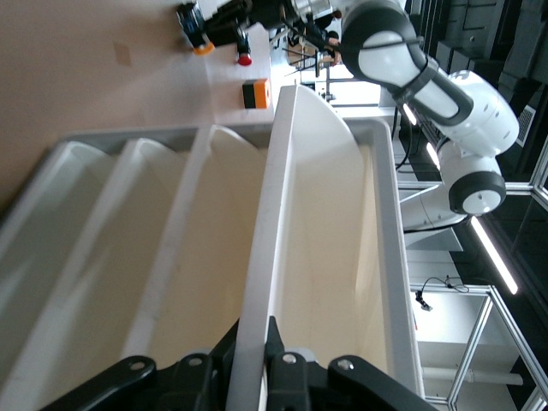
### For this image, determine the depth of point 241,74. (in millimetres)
899 millimetres or so.

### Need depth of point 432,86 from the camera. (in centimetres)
Roughly 49 centimetres.

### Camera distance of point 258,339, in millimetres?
131 millimetres from the camera.

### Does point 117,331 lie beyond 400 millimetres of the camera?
No.

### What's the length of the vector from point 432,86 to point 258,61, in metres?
0.73 metres

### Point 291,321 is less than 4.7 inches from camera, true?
No.

